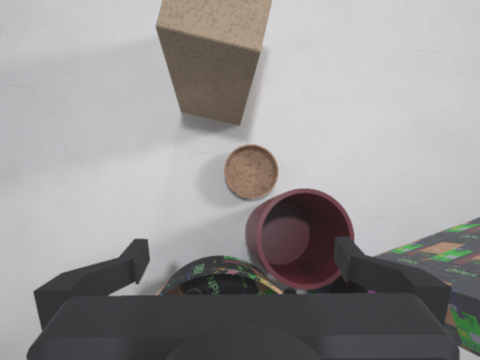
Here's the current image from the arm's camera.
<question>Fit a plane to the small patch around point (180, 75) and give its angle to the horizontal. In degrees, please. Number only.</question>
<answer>90</answer>
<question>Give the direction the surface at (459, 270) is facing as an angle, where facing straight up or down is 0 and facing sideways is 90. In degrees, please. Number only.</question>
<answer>90</answer>
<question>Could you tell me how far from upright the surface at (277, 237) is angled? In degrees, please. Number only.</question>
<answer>90</answer>
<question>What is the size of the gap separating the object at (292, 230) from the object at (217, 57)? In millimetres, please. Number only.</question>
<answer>76</answer>
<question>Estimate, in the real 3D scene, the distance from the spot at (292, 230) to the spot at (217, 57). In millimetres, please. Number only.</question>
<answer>178</answer>
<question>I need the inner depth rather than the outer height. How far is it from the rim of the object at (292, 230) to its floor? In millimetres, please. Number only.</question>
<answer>92</answer>
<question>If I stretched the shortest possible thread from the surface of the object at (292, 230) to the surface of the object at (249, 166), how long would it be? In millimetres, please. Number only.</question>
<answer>6</answer>
